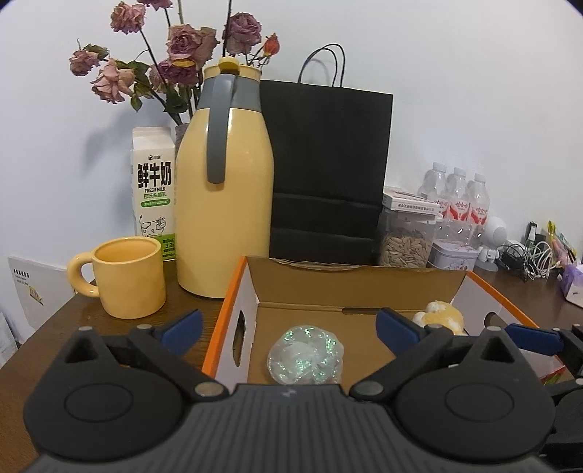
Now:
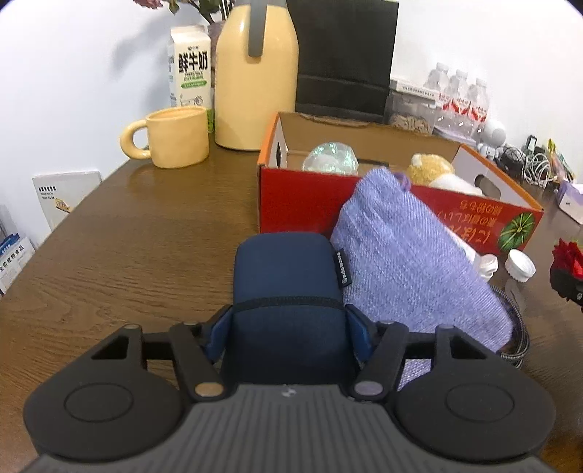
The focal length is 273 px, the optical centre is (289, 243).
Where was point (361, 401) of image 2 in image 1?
on the gripper
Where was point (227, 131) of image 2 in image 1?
[187, 273]
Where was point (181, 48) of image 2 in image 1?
[141, 157]
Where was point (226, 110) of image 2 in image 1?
[184, 247]
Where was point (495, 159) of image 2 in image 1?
[495, 260]
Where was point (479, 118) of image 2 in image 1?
[480, 221]
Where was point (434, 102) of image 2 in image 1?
[433, 217]
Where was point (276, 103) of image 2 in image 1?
[245, 239]
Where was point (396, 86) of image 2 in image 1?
[391, 204]
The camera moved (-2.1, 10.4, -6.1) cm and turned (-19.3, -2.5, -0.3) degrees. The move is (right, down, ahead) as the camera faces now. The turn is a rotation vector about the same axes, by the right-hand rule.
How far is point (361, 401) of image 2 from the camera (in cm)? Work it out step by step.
In image 1: it moves with the camera, so can't triangulate
Estimated depth ≈ 5.5 cm
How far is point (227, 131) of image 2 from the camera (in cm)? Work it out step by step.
In image 1: (187, 273)
Lens distortion: too large to triangulate
Estimated depth ≈ 41.1 cm
